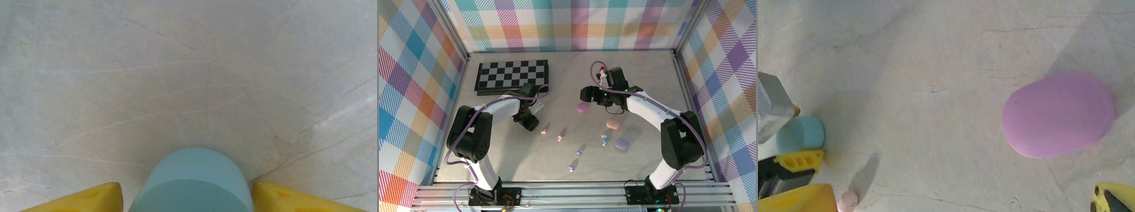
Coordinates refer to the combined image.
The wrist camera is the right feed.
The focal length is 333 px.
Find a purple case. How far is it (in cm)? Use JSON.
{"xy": [1060, 113], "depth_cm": 17.1}
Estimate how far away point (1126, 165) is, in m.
0.17
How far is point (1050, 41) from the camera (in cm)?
20.4
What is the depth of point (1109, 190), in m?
0.08
